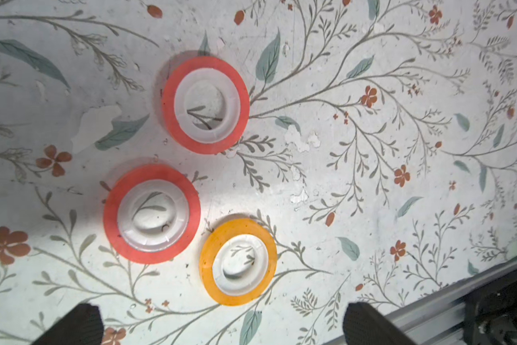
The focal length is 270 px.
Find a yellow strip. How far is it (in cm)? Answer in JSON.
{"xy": [233, 228], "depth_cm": 17.3}
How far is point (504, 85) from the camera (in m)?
0.254
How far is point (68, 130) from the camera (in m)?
0.137
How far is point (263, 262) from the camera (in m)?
0.184
